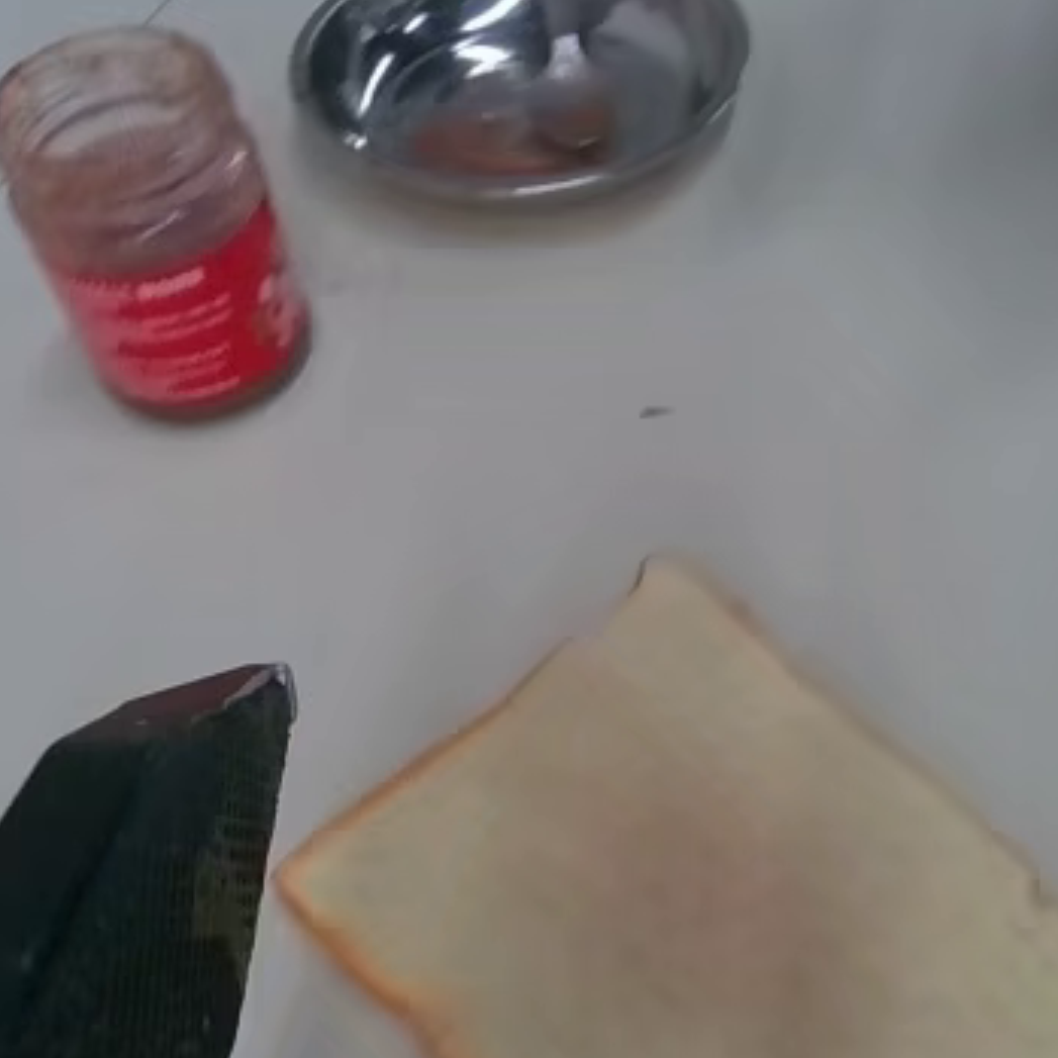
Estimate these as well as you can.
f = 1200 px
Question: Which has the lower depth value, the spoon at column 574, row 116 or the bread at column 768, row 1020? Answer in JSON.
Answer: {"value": "bread"}

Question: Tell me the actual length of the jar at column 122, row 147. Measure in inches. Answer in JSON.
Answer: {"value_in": 3.6}

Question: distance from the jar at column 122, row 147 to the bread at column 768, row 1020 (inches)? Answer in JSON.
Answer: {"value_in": 8.8}

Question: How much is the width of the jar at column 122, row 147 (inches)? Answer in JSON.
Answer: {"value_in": 2.1}

